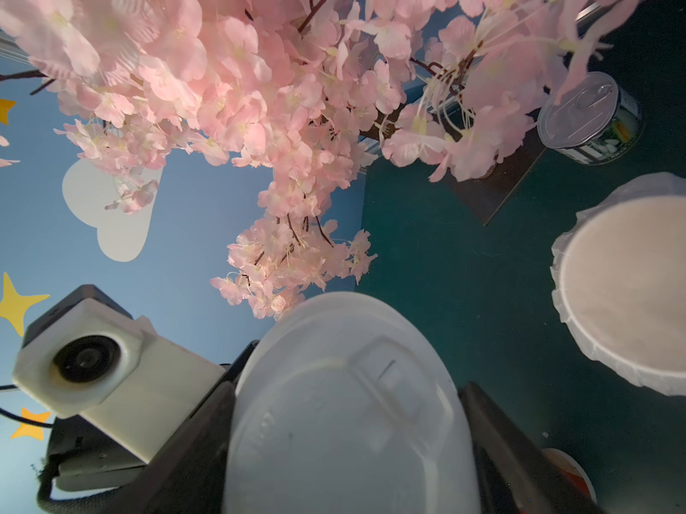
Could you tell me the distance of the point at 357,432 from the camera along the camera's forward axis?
0.08 m

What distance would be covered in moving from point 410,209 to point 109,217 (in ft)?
2.08

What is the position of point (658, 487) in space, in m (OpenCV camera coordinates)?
(0.279, 0.190, 0.263)

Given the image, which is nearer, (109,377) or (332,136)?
(109,377)

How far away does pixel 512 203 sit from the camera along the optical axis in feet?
1.39

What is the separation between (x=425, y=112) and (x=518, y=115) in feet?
0.15

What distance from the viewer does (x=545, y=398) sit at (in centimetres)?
35.0

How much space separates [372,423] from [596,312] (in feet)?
0.59

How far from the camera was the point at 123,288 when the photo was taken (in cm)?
60.8

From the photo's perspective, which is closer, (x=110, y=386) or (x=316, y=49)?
(x=110, y=386)

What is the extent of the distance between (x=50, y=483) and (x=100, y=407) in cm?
9.7

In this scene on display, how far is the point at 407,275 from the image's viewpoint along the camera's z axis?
606mm

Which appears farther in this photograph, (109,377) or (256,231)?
(256,231)

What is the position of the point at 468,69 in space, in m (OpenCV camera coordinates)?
(0.067, -0.093, 0.150)

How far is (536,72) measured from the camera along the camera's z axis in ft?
0.44

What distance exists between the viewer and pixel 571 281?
0.20 metres

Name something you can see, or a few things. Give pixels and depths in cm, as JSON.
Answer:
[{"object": "lid", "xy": [349, 427], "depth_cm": 8.3}]

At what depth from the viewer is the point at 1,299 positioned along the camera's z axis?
1.742 feet
